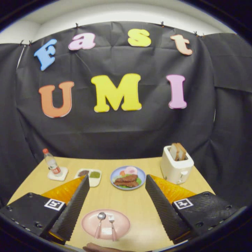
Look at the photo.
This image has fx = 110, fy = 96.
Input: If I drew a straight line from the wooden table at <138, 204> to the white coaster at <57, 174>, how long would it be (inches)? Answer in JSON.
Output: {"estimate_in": 20.1}
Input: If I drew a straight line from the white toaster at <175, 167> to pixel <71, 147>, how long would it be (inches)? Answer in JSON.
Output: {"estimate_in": 31.2}
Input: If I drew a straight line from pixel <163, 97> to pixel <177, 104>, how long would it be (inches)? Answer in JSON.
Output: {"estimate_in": 5.3}
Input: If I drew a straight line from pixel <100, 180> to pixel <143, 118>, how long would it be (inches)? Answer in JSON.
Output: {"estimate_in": 21.7}
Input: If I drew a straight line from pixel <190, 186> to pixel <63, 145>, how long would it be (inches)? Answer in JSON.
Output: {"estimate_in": 39.3}
